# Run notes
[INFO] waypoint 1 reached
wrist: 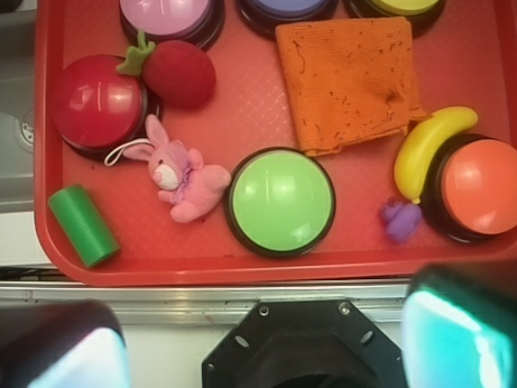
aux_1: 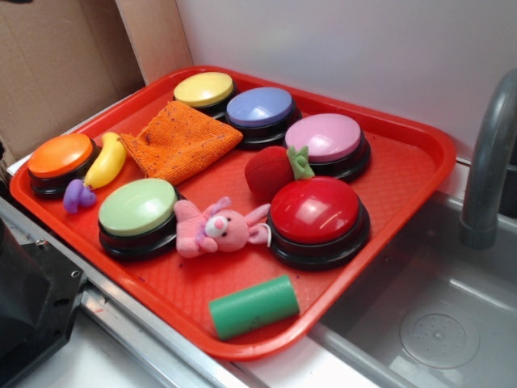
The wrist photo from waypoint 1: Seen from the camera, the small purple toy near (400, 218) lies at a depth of 27.7 centimetres.
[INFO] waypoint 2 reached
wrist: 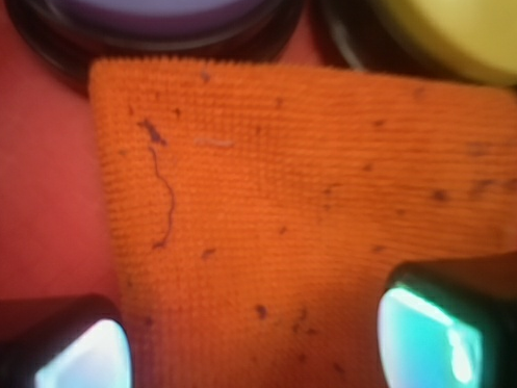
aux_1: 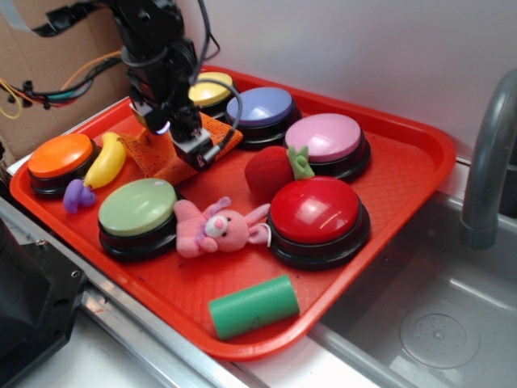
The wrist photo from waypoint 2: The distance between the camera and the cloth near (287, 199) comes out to 8.5 centimetres.
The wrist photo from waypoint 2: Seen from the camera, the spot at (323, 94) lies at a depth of 8.0 centimetres.
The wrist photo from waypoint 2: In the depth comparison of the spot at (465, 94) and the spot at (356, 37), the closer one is the spot at (465, 94).
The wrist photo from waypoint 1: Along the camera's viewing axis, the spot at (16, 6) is 32.8 centimetres out.
